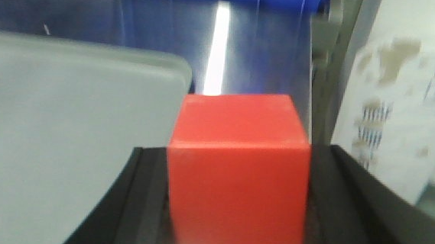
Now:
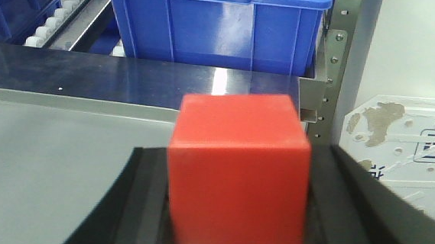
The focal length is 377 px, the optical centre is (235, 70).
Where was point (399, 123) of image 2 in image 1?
[413, 63]
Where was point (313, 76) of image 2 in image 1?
[327, 16]
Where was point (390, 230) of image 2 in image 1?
on the gripper
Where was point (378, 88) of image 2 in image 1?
[395, 26]
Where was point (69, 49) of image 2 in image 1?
out of view
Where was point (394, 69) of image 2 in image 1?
[415, 5]
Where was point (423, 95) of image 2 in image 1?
out of view
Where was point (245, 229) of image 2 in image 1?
moved
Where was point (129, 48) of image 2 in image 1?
out of view
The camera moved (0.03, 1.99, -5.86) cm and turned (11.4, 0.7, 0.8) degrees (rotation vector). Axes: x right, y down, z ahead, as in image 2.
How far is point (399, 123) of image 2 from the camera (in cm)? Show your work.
Same point in image 1: (413, 63)
Lens distortion: small
Corrected for the turn = (413, 63) rotated by (-11.4, -0.7, -0.8) degrees = (411, 136)
Shift in y = 136 - 123 = 13 px
Pixels from centre = 136 - 70 = 66 px
Depth = (focal length × move down - pixels from centre × move ahead) / shift = (377 × 1.99 - 66 × (-5.86)) / 13 = (750.23 - (-386.76)) / 13 = 1136.99 / 13 = 87.5 cm
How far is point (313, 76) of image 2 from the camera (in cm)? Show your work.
Same point in image 1: (327, 16)
Lens distortion: small
Corrected for the turn = (327, 16) rotated by (-11.4, -0.7, -0.8) degrees = (321, 90)
Shift in y = 90 - 76 = 14 px
Pixels from centre = 90 - 70 = 20 px
Depth = (focal length × move down - pixels from centre × move ahead) / shift = (377 × 1.99 - 20 × (-5.86)) / 14 = (750.23 - (-117.2)) / 14 = 867.43 / 14 = 62.0 cm
